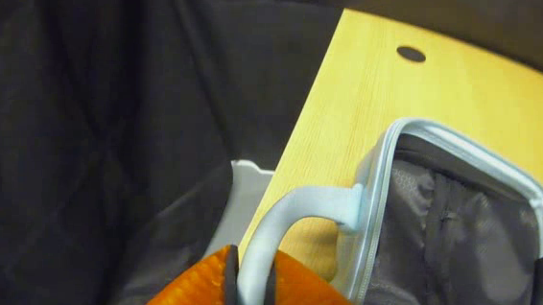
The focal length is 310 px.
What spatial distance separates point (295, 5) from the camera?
562mm

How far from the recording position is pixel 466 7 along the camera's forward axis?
0.443m

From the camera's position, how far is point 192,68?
68.4cm

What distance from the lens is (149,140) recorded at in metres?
0.670

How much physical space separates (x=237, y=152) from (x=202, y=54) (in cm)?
43.7

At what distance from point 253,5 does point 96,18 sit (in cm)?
32.9

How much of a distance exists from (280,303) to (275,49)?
0.657 metres

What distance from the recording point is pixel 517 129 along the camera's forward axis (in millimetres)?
366

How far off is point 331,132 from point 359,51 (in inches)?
8.46

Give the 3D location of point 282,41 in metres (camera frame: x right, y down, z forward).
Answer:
(0.027, -0.280, 0.645)

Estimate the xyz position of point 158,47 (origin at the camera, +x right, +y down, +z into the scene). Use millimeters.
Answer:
(-234, -246, 573)

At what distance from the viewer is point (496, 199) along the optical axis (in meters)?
0.241

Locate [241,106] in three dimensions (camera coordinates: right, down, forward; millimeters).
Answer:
(-85, -145, 852)

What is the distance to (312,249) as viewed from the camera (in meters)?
0.245

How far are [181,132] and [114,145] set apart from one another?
8.62 inches

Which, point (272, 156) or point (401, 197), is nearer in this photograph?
point (401, 197)

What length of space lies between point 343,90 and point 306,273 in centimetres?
33.4

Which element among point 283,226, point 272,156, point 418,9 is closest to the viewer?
point 283,226

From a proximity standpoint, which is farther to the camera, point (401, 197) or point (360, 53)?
point (360, 53)

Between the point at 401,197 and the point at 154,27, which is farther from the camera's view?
the point at 154,27

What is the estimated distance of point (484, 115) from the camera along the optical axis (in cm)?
38.3

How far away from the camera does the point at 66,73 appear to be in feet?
1.258

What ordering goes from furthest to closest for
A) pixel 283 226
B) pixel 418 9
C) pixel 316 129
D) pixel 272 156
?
pixel 272 156 > pixel 418 9 > pixel 316 129 > pixel 283 226
